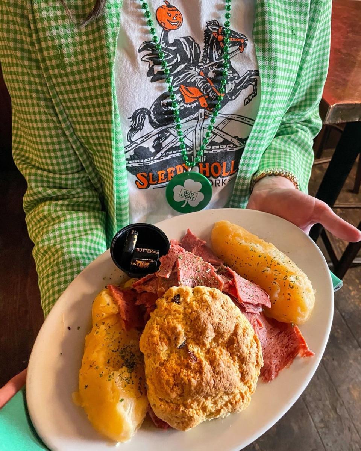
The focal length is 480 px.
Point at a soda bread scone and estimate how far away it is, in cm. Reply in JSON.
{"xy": [199, 357], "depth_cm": 42.0}
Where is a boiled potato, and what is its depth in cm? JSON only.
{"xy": [112, 374], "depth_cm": 42.6}
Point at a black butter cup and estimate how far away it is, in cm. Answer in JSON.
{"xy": [142, 239], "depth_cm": 53.2}
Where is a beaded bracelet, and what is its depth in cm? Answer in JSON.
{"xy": [274, 173], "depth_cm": 60.9}
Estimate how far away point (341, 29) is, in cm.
80.1
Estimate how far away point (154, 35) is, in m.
0.52
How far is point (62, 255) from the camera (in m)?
0.54
